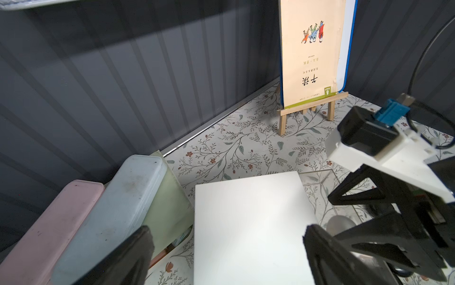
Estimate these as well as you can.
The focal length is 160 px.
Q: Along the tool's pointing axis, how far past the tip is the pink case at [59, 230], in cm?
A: 10.3 centimeters
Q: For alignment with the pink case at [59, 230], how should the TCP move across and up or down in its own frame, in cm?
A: 26.4 centimeters left, 14.1 centimeters down
